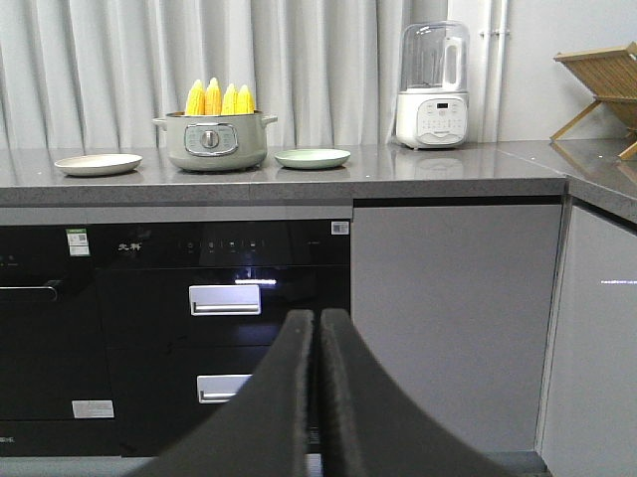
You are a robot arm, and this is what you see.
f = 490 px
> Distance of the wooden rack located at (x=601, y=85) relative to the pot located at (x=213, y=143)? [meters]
around 1.14 m
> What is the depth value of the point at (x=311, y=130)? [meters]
around 1.68 m
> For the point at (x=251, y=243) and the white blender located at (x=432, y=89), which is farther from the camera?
the white blender located at (x=432, y=89)
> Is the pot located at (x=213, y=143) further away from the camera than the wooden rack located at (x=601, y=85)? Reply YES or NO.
NO
